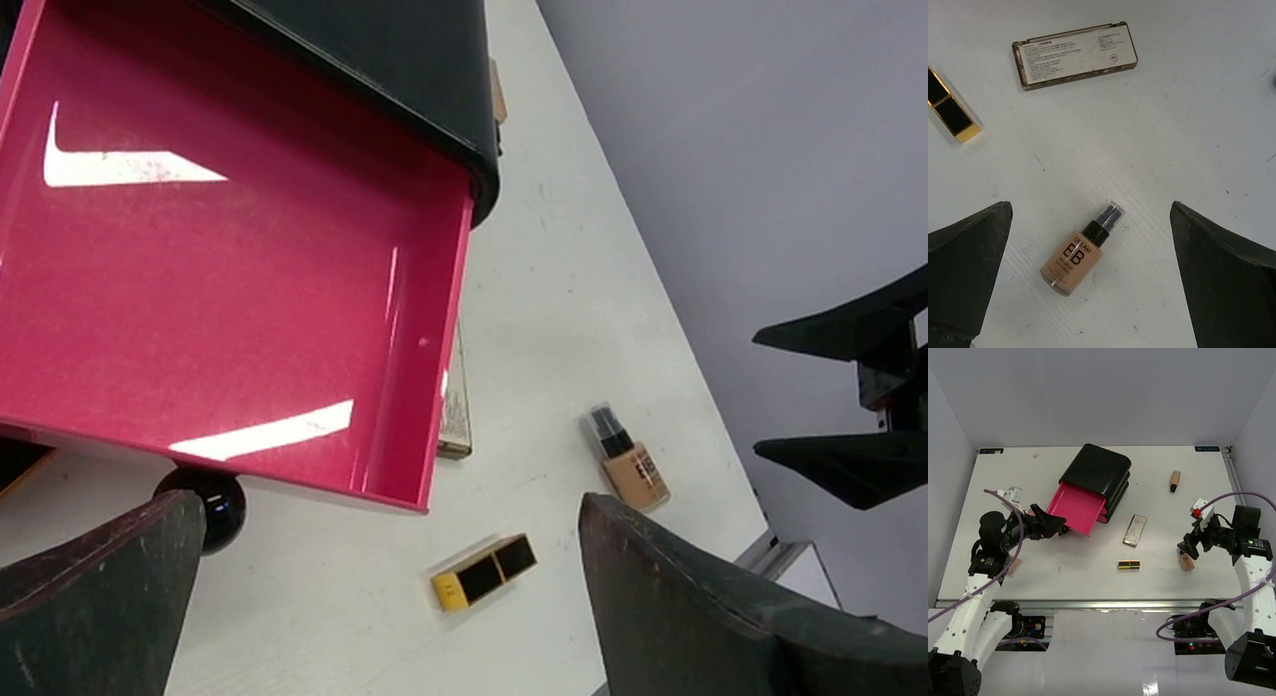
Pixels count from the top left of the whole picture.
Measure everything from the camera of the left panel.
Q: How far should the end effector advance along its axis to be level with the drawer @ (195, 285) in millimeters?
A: 119
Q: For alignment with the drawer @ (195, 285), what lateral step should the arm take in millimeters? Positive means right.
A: -75
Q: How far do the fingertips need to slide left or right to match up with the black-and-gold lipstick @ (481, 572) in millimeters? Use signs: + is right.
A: 47
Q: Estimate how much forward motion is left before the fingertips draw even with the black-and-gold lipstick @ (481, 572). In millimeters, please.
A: 122
